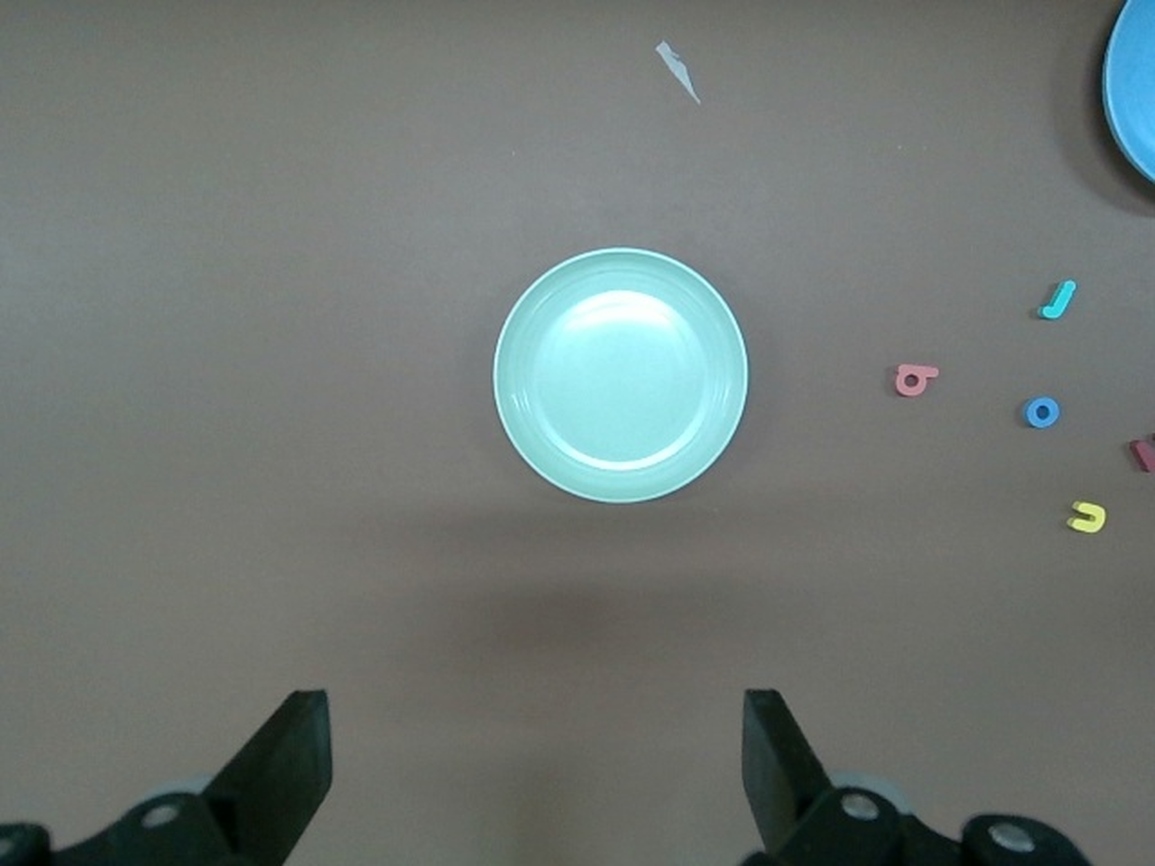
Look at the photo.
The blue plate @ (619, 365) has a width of 195 mm.
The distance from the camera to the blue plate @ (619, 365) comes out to 564 mm.
